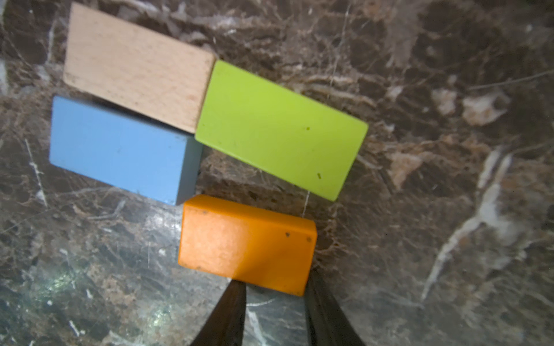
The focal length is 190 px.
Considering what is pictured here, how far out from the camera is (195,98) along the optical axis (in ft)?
0.24

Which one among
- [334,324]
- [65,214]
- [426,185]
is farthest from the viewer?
[65,214]

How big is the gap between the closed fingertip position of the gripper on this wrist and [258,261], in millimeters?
21

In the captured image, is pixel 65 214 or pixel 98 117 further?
pixel 65 214

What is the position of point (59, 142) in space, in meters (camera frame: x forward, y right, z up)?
(0.083, -0.093, 0.012)

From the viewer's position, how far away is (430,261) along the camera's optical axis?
0.09m

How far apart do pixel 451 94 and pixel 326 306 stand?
0.09m

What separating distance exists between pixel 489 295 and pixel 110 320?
20.1 centimetres

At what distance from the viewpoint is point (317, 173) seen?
2.90 inches

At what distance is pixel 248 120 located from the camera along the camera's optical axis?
73mm

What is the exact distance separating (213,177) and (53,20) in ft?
0.33

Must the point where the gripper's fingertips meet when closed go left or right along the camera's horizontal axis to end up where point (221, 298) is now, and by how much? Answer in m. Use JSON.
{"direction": "left", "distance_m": 0.022}

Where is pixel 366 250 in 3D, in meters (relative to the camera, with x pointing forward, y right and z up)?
(0.092, 0.043, -0.035)

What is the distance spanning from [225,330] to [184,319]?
0.07 metres

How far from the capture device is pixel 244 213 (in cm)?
8.3

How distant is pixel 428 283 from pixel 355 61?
10.0 cm

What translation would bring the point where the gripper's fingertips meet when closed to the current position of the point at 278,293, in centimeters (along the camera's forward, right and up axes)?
(0.5, 0.1, -0.8)

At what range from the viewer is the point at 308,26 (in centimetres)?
7.9

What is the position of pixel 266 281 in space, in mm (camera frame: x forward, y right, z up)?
(84, -4, -44)

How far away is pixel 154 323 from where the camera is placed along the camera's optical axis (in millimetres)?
112

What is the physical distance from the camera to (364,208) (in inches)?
3.50

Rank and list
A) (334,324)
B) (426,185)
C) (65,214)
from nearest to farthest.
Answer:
(334,324) → (426,185) → (65,214)

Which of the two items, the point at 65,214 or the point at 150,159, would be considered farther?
the point at 65,214

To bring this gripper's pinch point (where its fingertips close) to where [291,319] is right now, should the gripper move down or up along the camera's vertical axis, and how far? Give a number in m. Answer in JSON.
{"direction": "down", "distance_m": 0.022}

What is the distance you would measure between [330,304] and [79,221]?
135 millimetres

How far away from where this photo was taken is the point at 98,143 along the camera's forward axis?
0.267 feet

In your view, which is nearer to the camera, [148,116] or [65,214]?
[148,116]
